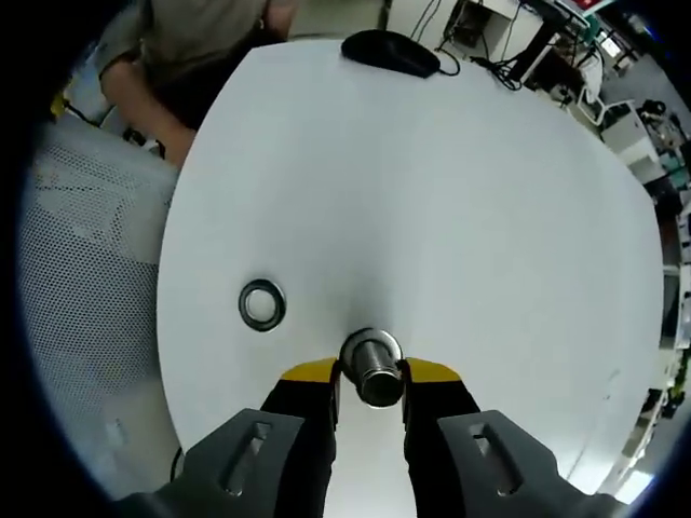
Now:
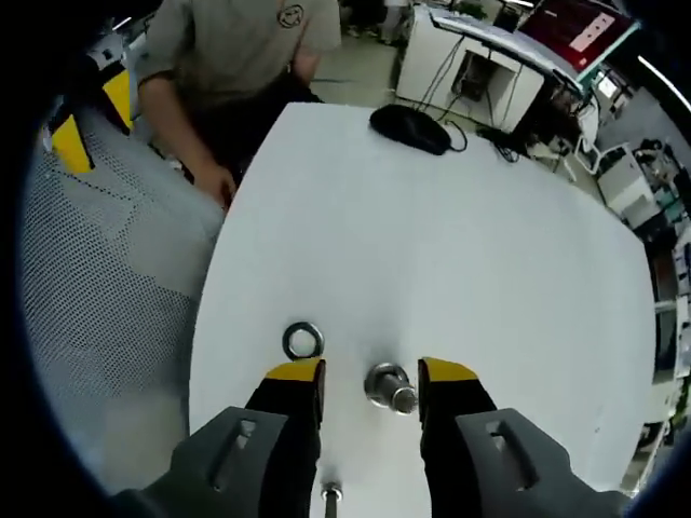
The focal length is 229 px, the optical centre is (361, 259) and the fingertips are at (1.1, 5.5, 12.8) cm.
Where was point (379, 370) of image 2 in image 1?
[356, 342]
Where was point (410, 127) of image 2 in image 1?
[390, 48]
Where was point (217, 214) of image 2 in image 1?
[171, 175]
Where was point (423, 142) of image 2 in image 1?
[406, 64]
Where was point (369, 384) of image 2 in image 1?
[346, 360]
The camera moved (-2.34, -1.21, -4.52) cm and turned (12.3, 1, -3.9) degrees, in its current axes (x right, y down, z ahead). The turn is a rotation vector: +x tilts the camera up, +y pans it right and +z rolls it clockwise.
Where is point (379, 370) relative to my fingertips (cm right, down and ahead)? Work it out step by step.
Same point in image 1: (356, 342)
Lens distortion: small
Corrected for the turn = (356, 342) rotated by (-12.3, -1, 3.9) degrees = (343, 403)
Parallax in x = 343 − 379 = -36 px
Pixels from centre = 343 − 361 = -18 px
Depth = (focal length × move right − pixels from centre × move ahead) / parallax = (229 × (-2.34) − (-18) × (-4.52)) / (-36) = (-535.86 − 81.36) / (-36) = -617.22 / (-36) = 17.1 cm
Right of the camera ≈ 1.5 cm
Down from the camera ≈ 9.1 cm
Offset = (right, down, depth) − fingertips = (1.5, 9.1, 17.1) − (1.1, 5.5, 12.8) = (0.4, 3.6, 4.3) cm
Between the fingers? no
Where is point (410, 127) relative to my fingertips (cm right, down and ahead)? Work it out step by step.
Same point in image 1: (390, 48)
Lens distortion: too large to triangulate
Depth by eye ≈ 25.3 cm
Right of the camera ≈ 6.3 cm
Down from the camera ≈ -16.9 cm
Offset = (right, down, depth) − fingertips = (6.3, -16.9, 25.3) − (1.1, 5.5, 12.8) = (5.2, -22.4, 12.5) cm
Between the fingers? no
